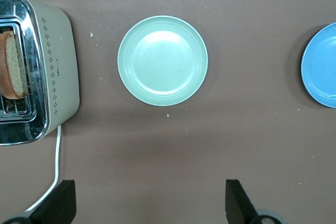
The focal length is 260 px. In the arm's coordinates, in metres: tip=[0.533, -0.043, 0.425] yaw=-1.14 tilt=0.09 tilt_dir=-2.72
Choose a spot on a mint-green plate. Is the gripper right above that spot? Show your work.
Mint-green plate: pixel (162, 61)
Where the gripper would land: (163, 82)
Error right in the image ~ 0.002 m
Error up in the image ~ 0.049 m
Image right, in the arm's axes = (cos(yaw), sin(yaw)) = (cos(-1.14), sin(-1.14)) = (0.418, -0.909)
Image up, in the arm's axes = (-sin(yaw), cos(yaw)) = (0.909, 0.418)
Move = error right * image right + error up * image up = 0.002 * (0.418, -0.909) + 0.049 * (0.909, 0.418) = (0.045, 0.019) m
Goal = tip + move = (0.533, -0.043) + (0.045, 0.019) = (0.578, -0.024) m
Length of the move = sqrt(0.045**2 + 0.019**2) = 0.049 m
Lined up (within 0.02 m)? 0.049 >= 0.02, so no
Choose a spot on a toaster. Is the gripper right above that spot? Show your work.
Toaster: pixel (61, 70)
Where the gripper would land: (163, 82)
Error right in the image ~ -0.189 m
Error up in the image ~ 0.043 m
Image right, in the arm's axes = (cos(yaw), sin(yaw)) = (cos(-1.14), sin(-1.14)) = (0.418, -0.909)
Image up, in the arm's axes = (-sin(yaw), cos(yaw)) = (0.909, 0.418)
Move = error right * image right + error up * image up = -0.189 * (0.418, -0.909) + 0.043 * (0.909, 0.418) = (-0.040, 0.190) m
Goal = tip + move = (0.533, -0.043) + (-0.040, 0.190) = (0.493, 0.147) m
Length of the move = sqrt((-0.040)**2 + 0.190**2) = 0.194 m
Lined up (within 0.02 m)? 0.194 >= 0.02, so no
